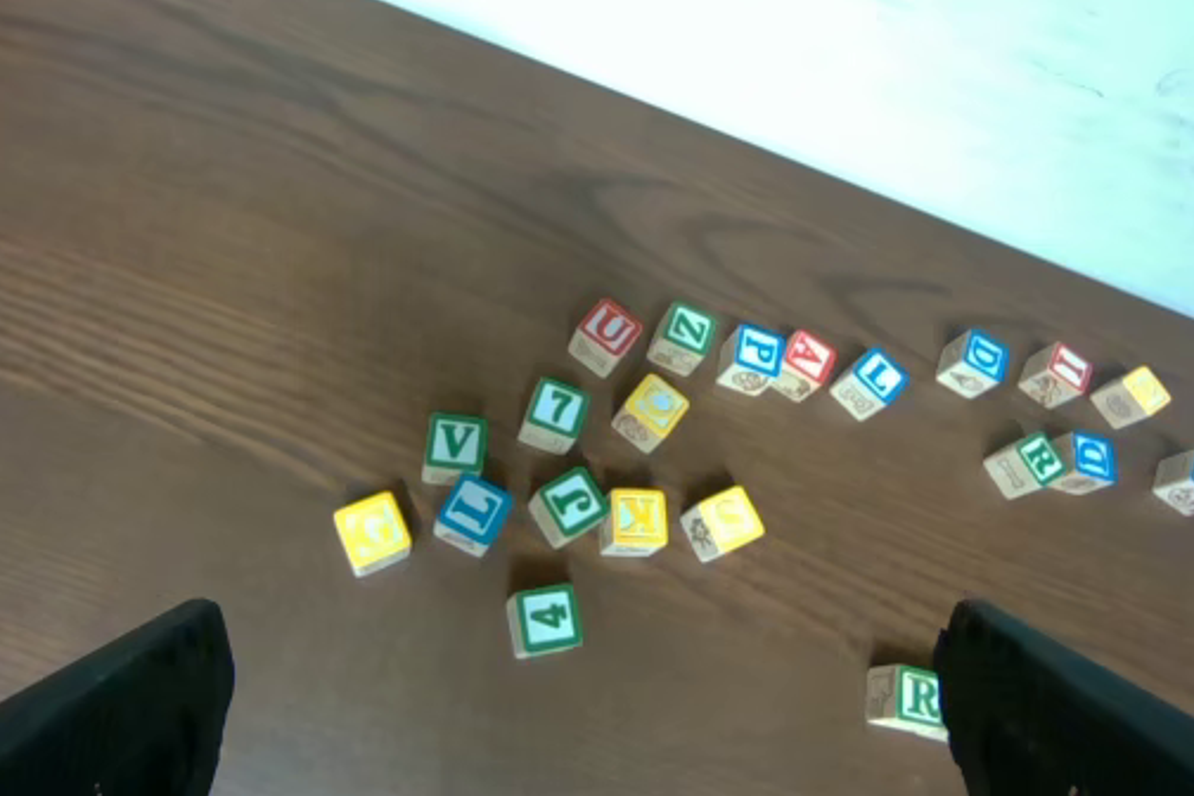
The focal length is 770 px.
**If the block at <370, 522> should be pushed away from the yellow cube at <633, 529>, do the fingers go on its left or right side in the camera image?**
right

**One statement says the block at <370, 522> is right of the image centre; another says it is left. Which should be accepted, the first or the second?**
the second

